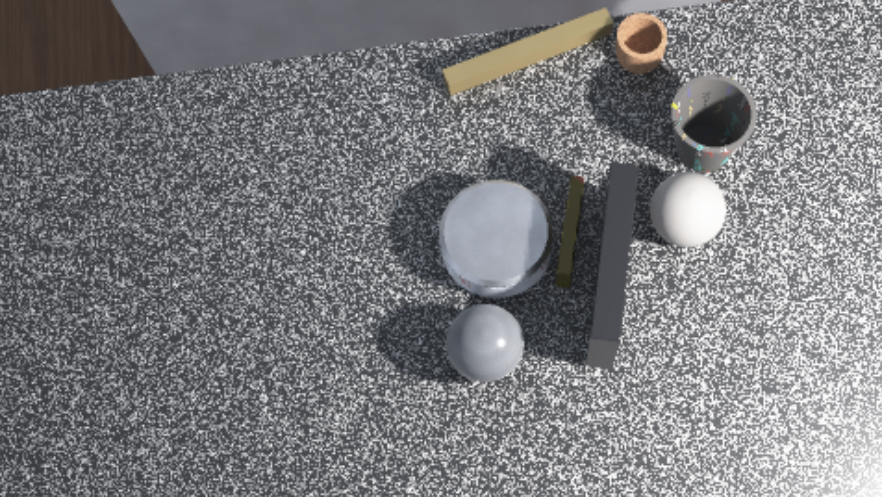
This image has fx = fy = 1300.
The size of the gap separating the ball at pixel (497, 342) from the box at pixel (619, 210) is 0.046 m.
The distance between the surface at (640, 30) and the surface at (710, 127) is 0.097 m.
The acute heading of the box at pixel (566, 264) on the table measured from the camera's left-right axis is 80 deg.
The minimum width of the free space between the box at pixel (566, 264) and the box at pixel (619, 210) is 0.017 m.
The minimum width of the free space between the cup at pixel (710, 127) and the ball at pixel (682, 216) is 0.011 m.
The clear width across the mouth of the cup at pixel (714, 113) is 0.055 m.
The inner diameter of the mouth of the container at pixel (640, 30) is 0.031 m.
